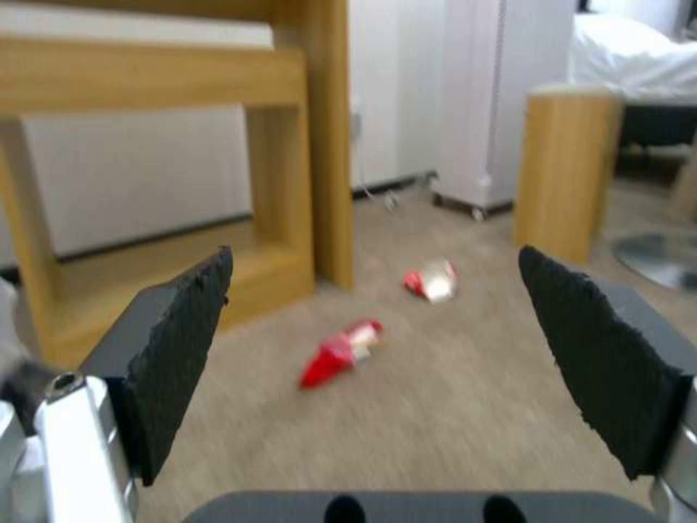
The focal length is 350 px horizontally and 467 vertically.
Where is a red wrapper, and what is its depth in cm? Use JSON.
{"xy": [337, 351], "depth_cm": 74.1}
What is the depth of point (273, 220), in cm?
113.1
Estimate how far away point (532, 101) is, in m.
1.169
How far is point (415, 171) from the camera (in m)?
2.088
